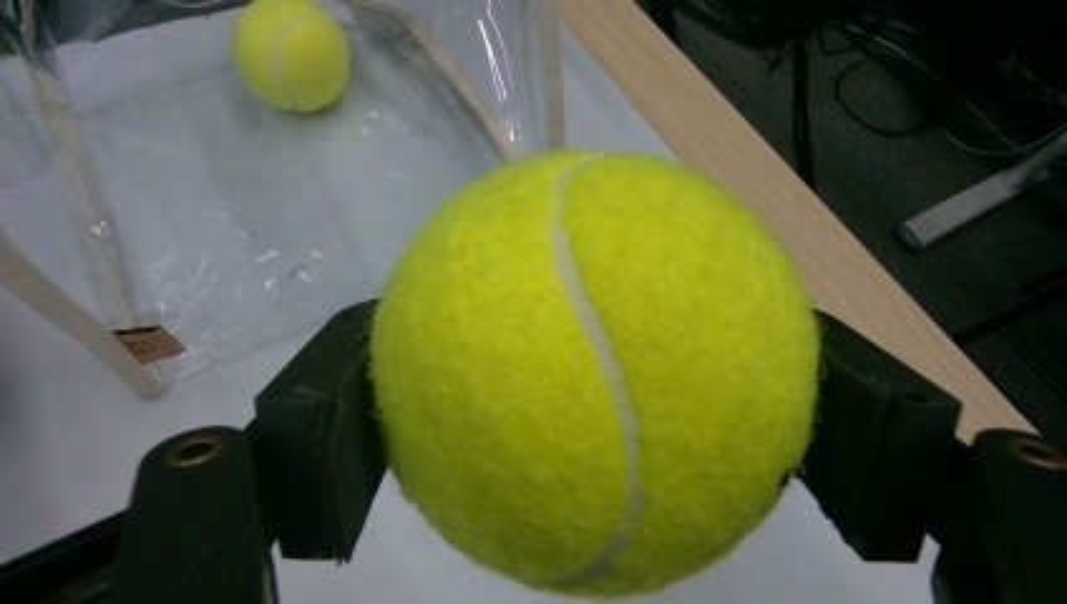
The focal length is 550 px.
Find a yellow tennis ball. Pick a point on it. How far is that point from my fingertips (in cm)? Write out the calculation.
Where the fingertips would meet: pixel (575, 333), depth ≈ 11.2 cm
Yellow tennis ball: pixel (595, 343), depth ≈ 6.3 cm
Ahead = object depth − fingertip depth = 6.3 − 11.2 = -4.9 cm
Right of the fingertips ≈ -0.2 cm
Down from the fingertips ≈ -0.2 cm
Straight-line distance = √(ahead² + right² + down²) = √((-4.9)² + (-0.2)² + (-0.2)²) = 4.9 cm
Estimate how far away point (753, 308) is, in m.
0.067
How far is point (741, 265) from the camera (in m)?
0.069
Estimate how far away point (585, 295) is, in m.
0.064
